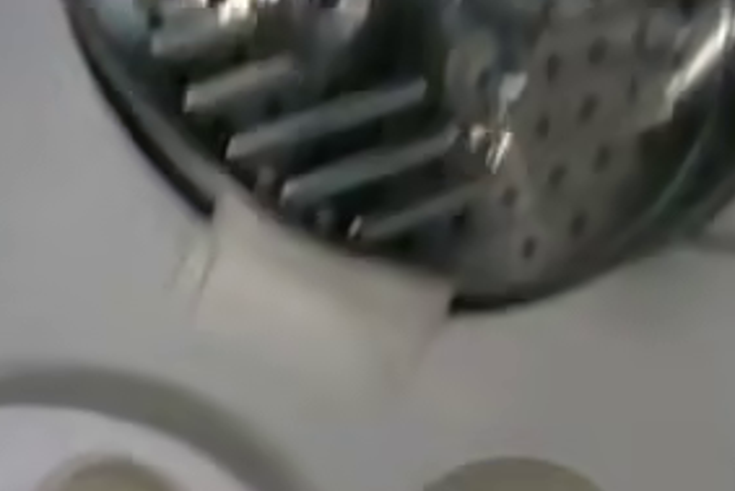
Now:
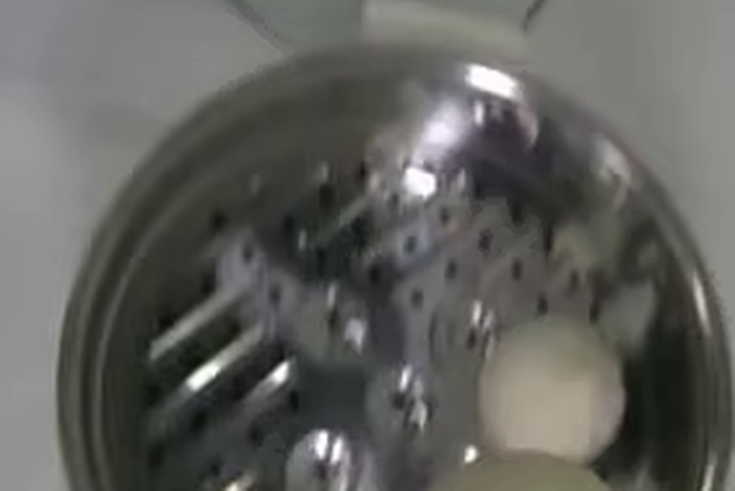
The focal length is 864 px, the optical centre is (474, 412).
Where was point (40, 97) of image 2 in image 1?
out of view
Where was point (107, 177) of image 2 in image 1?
out of view
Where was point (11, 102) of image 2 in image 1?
out of view
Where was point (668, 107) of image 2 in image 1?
out of view
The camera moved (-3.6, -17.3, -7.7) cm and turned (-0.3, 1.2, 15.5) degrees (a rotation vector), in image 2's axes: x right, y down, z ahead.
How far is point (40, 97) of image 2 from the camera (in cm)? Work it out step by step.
Same point in image 1: out of view, so can't triangulate
Estimated depth ≈ 53.7 cm
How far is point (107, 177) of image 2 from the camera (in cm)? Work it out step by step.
Same point in image 1: out of view, so can't triangulate
Estimated depth ≈ 54.4 cm
